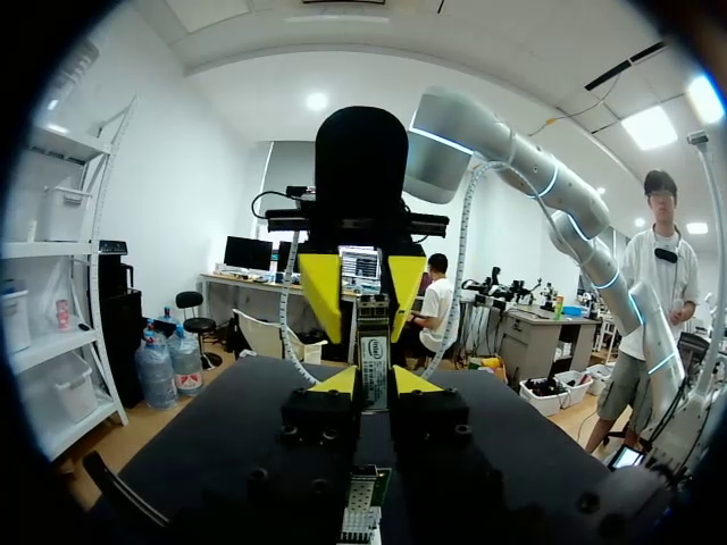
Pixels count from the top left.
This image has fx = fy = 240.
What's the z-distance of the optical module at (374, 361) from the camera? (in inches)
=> 4.0
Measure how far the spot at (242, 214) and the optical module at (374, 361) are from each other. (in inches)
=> 135.6
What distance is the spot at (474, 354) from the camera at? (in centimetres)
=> 231.6
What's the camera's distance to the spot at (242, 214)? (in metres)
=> 2.872
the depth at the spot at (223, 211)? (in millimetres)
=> 2459
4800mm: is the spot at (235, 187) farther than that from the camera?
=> no
